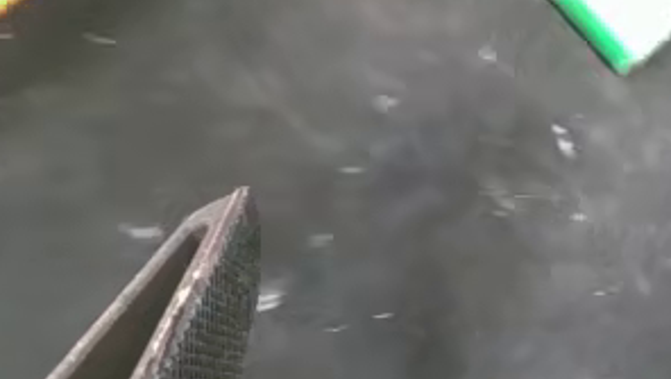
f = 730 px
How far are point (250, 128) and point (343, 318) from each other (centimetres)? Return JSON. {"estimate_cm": 6.2}
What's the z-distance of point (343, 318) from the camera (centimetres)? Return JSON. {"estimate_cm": 20.3}
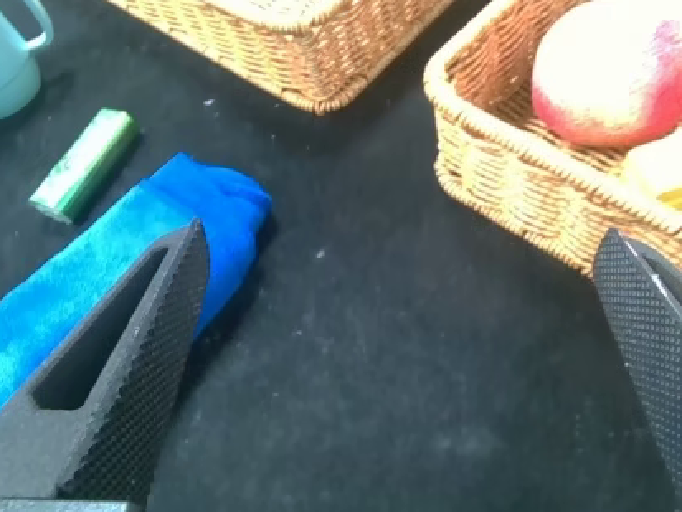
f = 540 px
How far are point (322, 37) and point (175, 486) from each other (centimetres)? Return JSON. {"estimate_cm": 24.8}
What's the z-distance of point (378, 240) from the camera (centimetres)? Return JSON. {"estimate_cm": 29.1}
